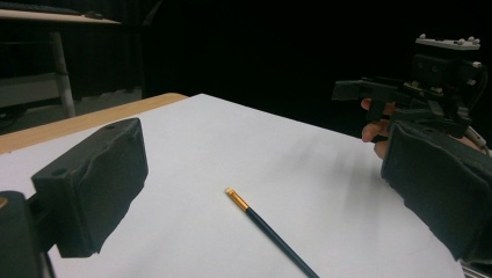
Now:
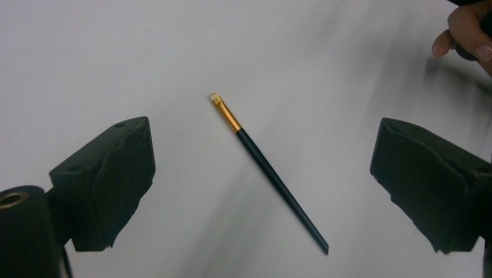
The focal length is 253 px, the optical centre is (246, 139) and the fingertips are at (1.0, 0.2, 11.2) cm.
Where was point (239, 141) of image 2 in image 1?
[248, 217]
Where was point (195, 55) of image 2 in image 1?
[214, 169]
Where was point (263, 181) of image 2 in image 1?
[268, 243]
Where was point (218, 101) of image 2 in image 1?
[231, 192]
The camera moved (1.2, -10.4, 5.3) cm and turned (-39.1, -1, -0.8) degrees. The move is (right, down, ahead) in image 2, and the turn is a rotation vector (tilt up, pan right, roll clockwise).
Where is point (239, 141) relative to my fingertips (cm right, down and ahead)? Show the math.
Match in image 1: (248, 217)
Lens distortion: small
Without the rotation = (248, 217) rotated by (39.1, 1, 0.8) degrees = (253, 37)
Disparity in y = 37 - 141 = -104 px
Pixels from centre = 37 - 139 = -102 px
Depth = (focal length * move down - pixels from centre * move ahead) / disparity = (253 * (-10.4) - (-102) * 5.3) / (-104) = (-2631.2 - (-540.6)) / (-104) = -2090.6 / (-104) = 20.1 cm
Right of the camera = (x - centre x) * depth / focal length = (239 - 246) * 20.1 / 253 = -0.6 cm
Down from the camera = (y - centre y) * depth / focal length = (141 - 139) * 20.1 / 253 = 0.2 cm
From the fingertips = (right, down, depth) - fingertips = (-0.6, 0.2, 20.1) - (1.0, 0.2, 11.2) = (-1.6, 0.0, 8.9) cm
If I closed now, would that point be between the fingertips? no
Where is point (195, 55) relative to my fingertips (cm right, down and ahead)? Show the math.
Match in image 1: (214, 169)
Lens distortion: small
Without the rotation = (214, 169) rotated by (39.1, 1, 0.8) degrees = (214, -22)
Disparity in y = -22 - 55 = -77 px
Pixels from centre = -22 - 139 = -161 px
Depth = (focal length * move down - pixels from centre * move ahead) / disparity = (253 * (-10.4) - (-161) * 5.3) / (-77) = (-2631.2 - (-853.3)) / (-77) = -1777.9 / (-77) = 23.1 cm
Right of the camera = (x - centre x) * depth / focal length = (195 - 246) * 23.1 / 253 = -4.7 cm
Down from the camera = (y - centre y) * depth / focal length = (55 - 139) * 23.1 / 253 = -7.7 cm
From the fingertips = (right, down, depth) - fingertips = (-4.7, -7.7, 23.1) - (1.0, 0.2, 11.2) = (-5.7, -7.9, 11.9) cm
If I closed now, would that point be between the fingertips? no
